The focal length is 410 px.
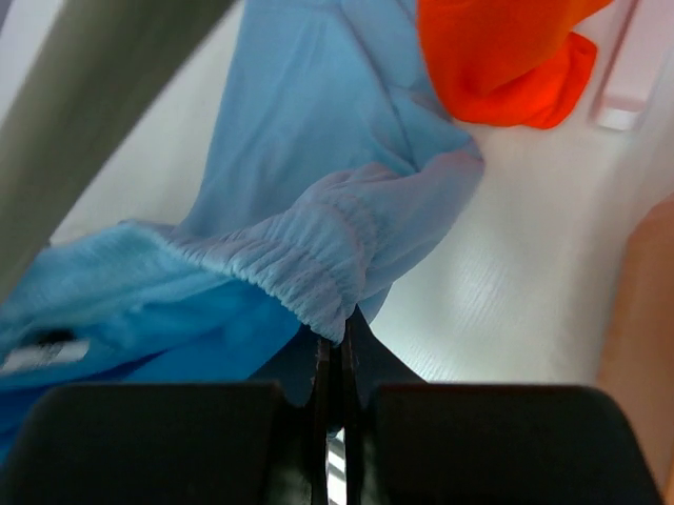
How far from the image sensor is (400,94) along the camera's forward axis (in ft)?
1.104

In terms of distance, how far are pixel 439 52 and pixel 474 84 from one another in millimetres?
46

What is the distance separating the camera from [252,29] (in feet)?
1.276

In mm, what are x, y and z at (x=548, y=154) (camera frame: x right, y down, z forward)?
(165, -82, 327)

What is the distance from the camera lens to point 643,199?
0.311 meters

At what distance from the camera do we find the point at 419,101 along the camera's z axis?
331 mm

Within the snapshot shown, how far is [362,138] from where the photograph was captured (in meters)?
0.352

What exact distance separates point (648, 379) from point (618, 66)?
223 millimetres

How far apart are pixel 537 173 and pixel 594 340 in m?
0.140

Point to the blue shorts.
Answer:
[317, 180]

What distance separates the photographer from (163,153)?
418 millimetres

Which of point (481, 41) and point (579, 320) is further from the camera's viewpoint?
point (579, 320)

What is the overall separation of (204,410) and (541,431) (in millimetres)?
27

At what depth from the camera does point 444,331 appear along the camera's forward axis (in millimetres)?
351

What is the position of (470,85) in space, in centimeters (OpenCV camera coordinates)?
(8.4, -11.2, 26.8)

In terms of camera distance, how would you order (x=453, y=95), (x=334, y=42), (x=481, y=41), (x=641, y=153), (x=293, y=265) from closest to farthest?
(x=293, y=265) → (x=481, y=41) → (x=453, y=95) → (x=641, y=153) → (x=334, y=42)

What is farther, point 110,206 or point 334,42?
point 110,206

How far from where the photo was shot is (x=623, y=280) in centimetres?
30.3
